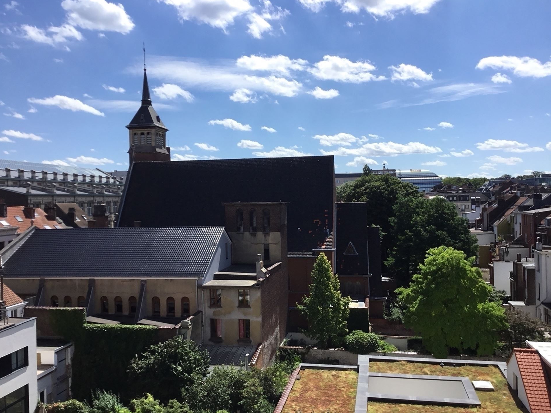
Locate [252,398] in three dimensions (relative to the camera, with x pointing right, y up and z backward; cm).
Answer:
(-111, -936, -2207)

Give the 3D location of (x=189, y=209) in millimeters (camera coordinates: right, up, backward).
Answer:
(-8102, -302, -42652)

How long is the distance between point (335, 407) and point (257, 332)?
10.4 metres

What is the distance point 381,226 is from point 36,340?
133 feet

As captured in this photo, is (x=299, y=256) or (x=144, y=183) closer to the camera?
(x=299, y=256)

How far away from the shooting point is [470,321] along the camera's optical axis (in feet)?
97.2

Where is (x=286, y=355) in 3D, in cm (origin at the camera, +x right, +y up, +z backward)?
(74, -1041, -3165)

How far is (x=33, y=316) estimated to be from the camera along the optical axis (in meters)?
27.3

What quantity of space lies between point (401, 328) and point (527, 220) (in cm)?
2917

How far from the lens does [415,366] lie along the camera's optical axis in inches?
933

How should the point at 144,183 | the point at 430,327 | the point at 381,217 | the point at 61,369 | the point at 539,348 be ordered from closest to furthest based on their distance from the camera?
1. the point at 539,348
2. the point at 61,369
3. the point at 430,327
4. the point at 144,183
5. the point at 381,217

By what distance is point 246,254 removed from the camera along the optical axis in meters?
35.3

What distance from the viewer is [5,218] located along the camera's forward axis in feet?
167

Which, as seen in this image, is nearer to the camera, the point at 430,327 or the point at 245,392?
the point at 245,392

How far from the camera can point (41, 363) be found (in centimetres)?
2506

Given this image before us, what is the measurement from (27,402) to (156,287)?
962cm

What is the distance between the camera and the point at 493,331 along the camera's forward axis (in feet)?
99.7

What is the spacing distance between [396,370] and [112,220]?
48269 millimetres

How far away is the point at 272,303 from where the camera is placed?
104 feet

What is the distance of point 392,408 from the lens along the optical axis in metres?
18.6

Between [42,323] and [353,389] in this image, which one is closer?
[353,389]

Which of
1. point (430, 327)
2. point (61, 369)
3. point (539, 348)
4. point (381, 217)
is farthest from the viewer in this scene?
point (381, 217)

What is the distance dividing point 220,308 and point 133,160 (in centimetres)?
2767
